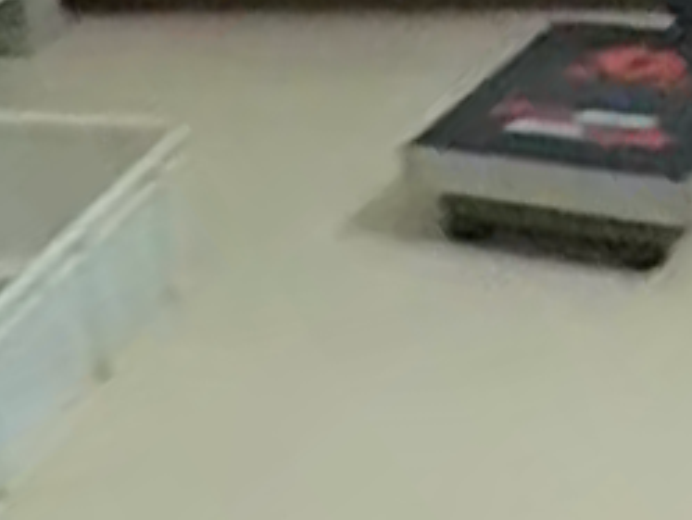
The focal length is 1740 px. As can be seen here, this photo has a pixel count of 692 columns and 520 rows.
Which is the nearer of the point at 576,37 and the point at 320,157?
the point at 320,157

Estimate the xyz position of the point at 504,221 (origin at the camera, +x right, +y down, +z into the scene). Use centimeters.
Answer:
(16.2, -4.0, 178.1)

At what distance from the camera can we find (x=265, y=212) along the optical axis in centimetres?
178.7

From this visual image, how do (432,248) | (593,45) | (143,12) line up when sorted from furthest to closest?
(143,12), (593,45), (432,248)

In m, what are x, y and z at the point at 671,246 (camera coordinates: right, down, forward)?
(0.327, -0.014, 1.752)

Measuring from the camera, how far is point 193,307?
1.683m

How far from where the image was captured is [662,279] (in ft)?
5.662

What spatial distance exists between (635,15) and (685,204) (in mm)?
389

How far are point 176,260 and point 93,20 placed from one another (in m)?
0.954

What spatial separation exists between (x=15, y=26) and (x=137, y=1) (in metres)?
0.209

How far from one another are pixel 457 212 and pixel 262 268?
22.4cm

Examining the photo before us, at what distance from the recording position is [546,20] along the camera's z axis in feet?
6.816

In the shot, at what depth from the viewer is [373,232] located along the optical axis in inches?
70.48

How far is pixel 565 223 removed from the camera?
176.0 cm

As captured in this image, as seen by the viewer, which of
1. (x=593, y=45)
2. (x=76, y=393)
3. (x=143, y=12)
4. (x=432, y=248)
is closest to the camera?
(x=76, y=393)

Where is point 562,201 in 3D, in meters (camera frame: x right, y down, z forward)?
(0.221, -0.060, 1.775)

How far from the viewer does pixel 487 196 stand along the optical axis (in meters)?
1.800

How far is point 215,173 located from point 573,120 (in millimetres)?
385

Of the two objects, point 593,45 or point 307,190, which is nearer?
point 307,190

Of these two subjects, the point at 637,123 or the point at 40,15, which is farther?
the point at 40,15

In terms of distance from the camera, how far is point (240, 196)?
1788 mm

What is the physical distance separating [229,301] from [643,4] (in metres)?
0.737

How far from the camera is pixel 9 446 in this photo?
5.155ft
